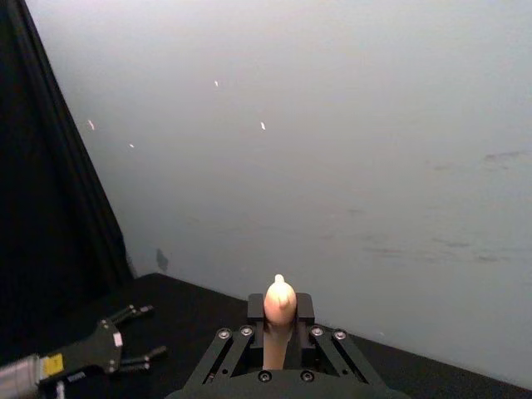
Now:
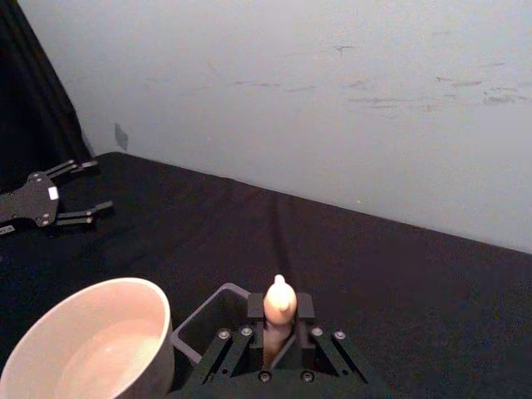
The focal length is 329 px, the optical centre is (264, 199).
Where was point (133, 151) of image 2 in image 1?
[172, 273]
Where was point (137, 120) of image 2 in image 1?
[178, 248]
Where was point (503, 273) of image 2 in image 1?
out of view
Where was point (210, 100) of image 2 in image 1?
[244, 239]
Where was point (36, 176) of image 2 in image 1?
[103, 323]
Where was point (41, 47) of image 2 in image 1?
[101, 187]
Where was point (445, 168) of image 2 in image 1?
[456, 310]
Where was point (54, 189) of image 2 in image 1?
[118, 335]
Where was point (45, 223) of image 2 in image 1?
[111, 369]
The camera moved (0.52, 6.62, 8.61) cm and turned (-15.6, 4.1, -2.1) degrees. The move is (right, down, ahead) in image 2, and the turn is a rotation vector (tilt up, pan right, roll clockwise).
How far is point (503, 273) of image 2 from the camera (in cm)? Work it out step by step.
Same point in image 1: out of view, so can't triangulate
Depth ≈ 33.3 cm
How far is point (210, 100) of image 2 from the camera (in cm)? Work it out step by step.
Same point in image 1: (244, 239)
Lens distortion: small
Corrected for the turn = (244, 239) rotated by (15.6, -4.1, 2.1) degrees = (220, 148)
Parallax in y = 148 − 100 = 48 px
Pixels from centre = 148 − 199 = -51 px
Depth = (focal length × move down − pixels from centre × move ahead) / parallax = (329 × 6.62 − (-51) × 8.61) / 48 = (2177.98 − (-439.11)) / 48 = 2617.09 / 48 = 54.5 cm
